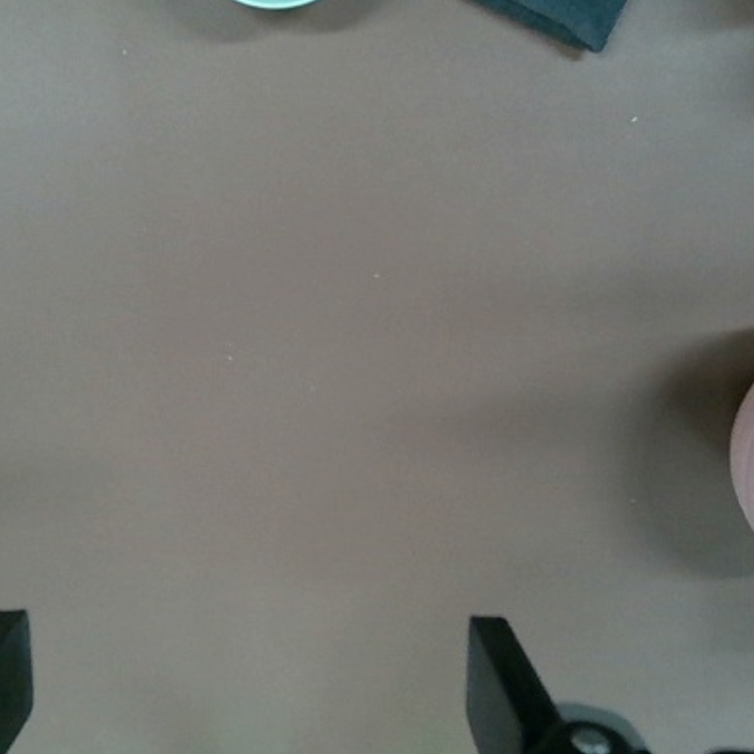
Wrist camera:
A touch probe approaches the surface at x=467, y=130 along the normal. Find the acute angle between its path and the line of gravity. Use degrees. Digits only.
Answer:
0
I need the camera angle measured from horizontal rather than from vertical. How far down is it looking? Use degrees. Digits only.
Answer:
72
